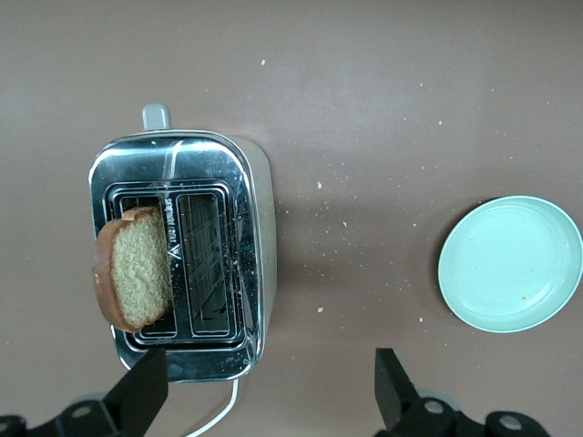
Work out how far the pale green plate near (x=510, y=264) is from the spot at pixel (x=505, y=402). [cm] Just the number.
23.3

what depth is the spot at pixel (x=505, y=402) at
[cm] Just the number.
55.5

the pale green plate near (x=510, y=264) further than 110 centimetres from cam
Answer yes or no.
No

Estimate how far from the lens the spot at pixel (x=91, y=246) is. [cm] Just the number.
51.8

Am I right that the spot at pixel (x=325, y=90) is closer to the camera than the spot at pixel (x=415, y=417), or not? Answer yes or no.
No

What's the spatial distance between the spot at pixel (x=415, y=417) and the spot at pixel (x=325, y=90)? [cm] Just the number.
43.3

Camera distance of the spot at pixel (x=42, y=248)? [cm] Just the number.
52.0

